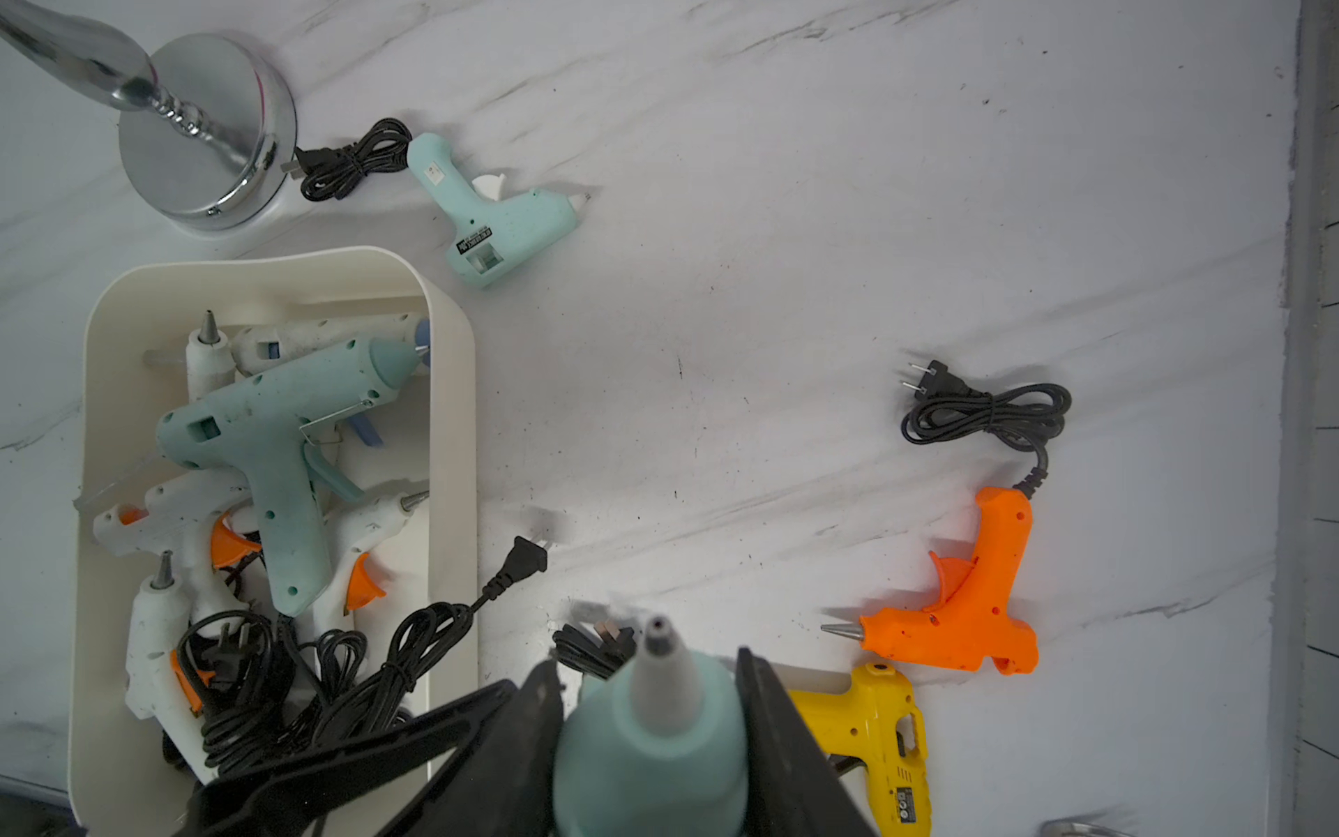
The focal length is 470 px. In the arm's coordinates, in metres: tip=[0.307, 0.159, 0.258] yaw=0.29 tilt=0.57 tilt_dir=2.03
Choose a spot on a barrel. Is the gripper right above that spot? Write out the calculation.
Barrel: at (653, 740)
Going straight down, the gripper lands at: (655, 685)
Offset right in the picture ≈ 0.002 m
Offset up in the picture ≈ 0.002 m
Picture right, in the arm's axes = (cos(yaw), sin(yaw)) = (cos(0.29), sin(0.29)) = (0.958, 0.286)
Picture up, in the arm's axes = (-sin(yaw), cos(yaw)) = (-0.286, 0.958)
Move = offset right × picture right + offset up × picture up = 0.002 × (0.958, 0.286) + 0.002 × (-0.286, 0.958) = (0.001, 0.002) m
New position = tip + move = (0.307, 0.159) + (0.001, 0.002) = (0.308, 0.161) m
Distance to move = √(0.001² + 0.002²) = 0.002 m
Lined up (within 0.02 m)? 0.002 < 0.02, so yes
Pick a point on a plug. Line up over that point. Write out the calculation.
Plug: at (522, 562)
Going straight down, the gripper lands at: (655, 685)
Offset right in the picture ≈ -0.121 m
Offset up in the picture ≈ -0.020 m, ignoring height (the point only appears above the landing spot because of the viewpoint)
Picture right, in the arm's axes = (cos(yaw), sin(yaw)) = (cos(0.29), sin(0.29)) = (0.958, 0.286)
Picture up, in the arm's axes = (-sin(yaw), cos(yaw)) = (-0.286, 0.958)
Move = offset right × picture right + offset up × picture up = -0.121 × (0.958, 0.286) + (-0.020) × (-0.286, 0.958) = (-0.110, -0.054) m
New position = tip + move = (0.307, 0.159) + (-0.110, -0.054) = (0.197, 0.105) m
Distance to move = √((-0.110)² + (-0.054)²) = 0.123 m
Lined up before moving (within 0.02 m)? 0.123 ≥ 0.02, so no
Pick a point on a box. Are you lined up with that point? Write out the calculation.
Box: at (452, 405)
Going straight down, the gripper lands at: (655, 685)
Offset right in the picture ≈ -0.155 m
Offset up in the picture ≈ 0.079 m
Picture right, in the arm's axes = (cos(yaw), sin(yaw)) = (cos(0.29), sin(0.29)) = (0.958, 0.286)
Picture up, in the arm's axes = (-sin(yaw), cos(yaw)) = (-0.286, 0.958)
Move = offset right × picture right + offset up × picture up = -0.155 × (0.958, 0.286) + 0.079 × (-0.286, 0.958) = (-0.171, 0.031) m
New position = tip + move = (0.307, 0.159) + (-0.171, 0.031) = (0.136, 0.190) m
Distance to move = √((-0.171)² + 0.031²) = 0.174 m
Lined up (within 0.02 m)? 0.174 ≥ 0.02, so no
